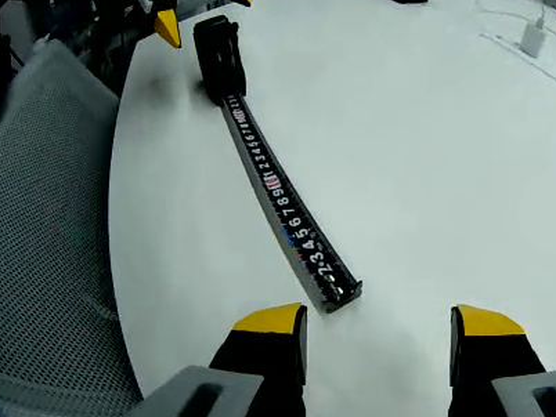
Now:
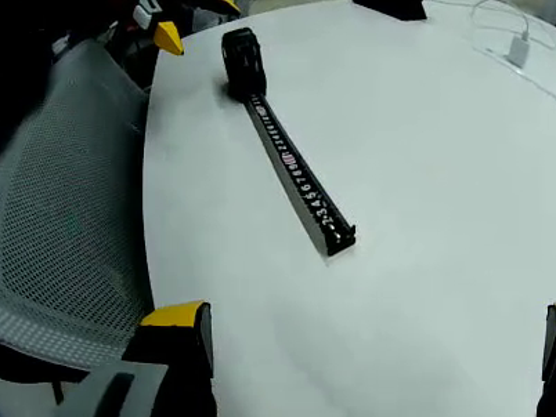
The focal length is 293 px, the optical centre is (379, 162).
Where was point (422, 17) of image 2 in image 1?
[423, 0]
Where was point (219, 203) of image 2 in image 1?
[192, 236]
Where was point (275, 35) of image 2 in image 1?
[263, 22]
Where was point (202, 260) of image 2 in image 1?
[178, 308]
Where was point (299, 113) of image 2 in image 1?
[284, 117]
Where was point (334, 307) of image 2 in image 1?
[336, 370]
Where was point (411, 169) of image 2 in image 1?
[422, 188]
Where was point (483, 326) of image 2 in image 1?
hidden
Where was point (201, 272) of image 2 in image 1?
[177, 324]
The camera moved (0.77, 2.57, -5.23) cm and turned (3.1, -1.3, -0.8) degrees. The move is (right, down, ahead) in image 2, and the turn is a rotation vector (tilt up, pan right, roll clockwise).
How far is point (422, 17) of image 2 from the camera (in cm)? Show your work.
Same point in image 1: (423, 0)
Lens distortion: too large to triangulate
Estimated depth ≈ 59.1 cm
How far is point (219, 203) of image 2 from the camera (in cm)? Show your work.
Same point in image 1: (192, 236)
Lens distortion: too large to triangulate
Estimated depth ≈ 23.3 cm
